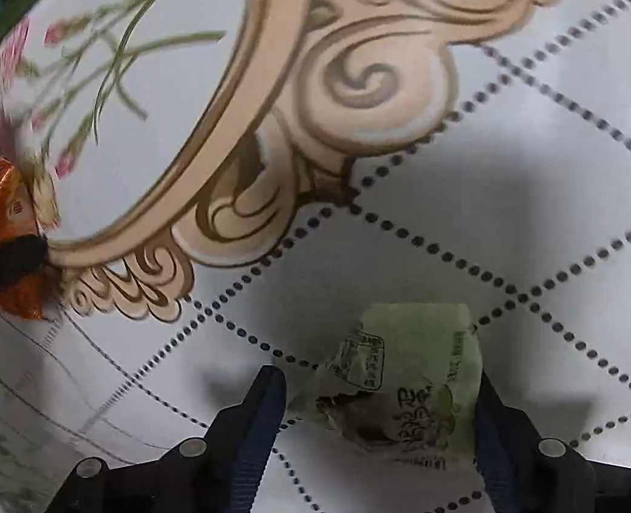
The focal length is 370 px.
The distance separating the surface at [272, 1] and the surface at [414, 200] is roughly 8.5cm.
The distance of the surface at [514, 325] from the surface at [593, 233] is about 4.0cm.
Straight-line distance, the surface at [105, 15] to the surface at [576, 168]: 20.7cm.
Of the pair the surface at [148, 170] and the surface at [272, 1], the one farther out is the surface at [148, 170].
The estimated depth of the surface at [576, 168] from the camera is 9.3cm.
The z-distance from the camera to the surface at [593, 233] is 9.4cm.
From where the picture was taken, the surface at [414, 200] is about 11.2cm away.
